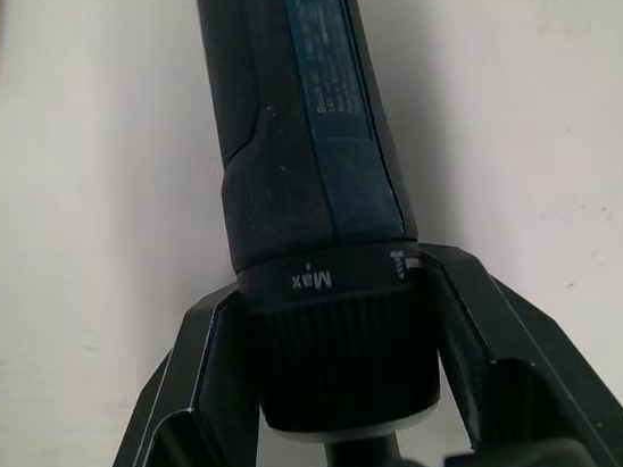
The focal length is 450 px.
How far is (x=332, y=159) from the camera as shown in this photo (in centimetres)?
7.9

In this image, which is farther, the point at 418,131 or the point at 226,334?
the point at 418,131

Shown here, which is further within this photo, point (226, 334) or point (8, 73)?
point (8, 73)

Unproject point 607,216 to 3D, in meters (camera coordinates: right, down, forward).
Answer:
(0.068, -0.004, 0.103)

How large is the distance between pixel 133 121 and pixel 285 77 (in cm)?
6.0

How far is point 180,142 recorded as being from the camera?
11.9cm

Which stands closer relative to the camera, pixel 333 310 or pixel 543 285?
pixel 333 310

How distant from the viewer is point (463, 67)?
0.111 metres

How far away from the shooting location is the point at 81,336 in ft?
0.395

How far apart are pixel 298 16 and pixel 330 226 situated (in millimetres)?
41

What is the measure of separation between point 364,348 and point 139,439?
37 millimetres

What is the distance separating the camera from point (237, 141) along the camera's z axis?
0.087m

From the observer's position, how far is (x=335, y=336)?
0.246 feet

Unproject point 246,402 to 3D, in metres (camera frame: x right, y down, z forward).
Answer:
(-0.012, 0.031, 0.080)

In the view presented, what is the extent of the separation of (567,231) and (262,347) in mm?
76

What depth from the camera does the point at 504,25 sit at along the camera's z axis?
110 millimetres

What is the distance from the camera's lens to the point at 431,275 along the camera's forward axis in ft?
0.268

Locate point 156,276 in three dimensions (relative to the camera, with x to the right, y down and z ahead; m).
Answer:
(-0.041, 0.011, 0.117)

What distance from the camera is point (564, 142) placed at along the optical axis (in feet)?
0.348

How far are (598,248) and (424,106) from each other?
52mm
